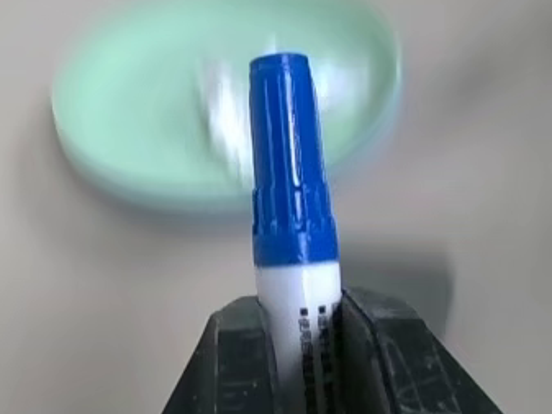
[request] If I'm looking through this camera, how far away is pixel (x=269, y=249)?
[reply] About 0.097 m
[request] What's the camera's distance to pixel (x=102, y=36)?
[reply] About 0.372 m
[request] Give me the range from the camera to pixel (x=110, y=221).
[reply] About 0.312 m
